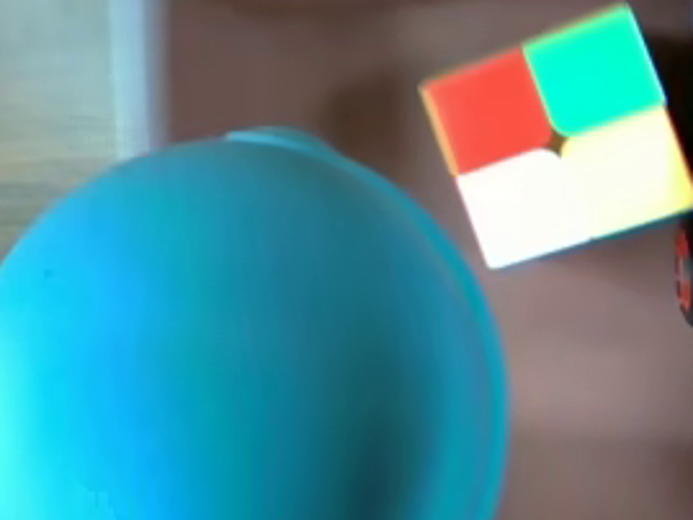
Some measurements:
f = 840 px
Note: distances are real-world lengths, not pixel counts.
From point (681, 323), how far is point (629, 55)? approx. 3.5 inches
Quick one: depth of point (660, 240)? approx. 10.1 inches
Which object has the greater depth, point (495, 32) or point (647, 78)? point (495, 32)
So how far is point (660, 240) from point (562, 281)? approx. 1.2 inches
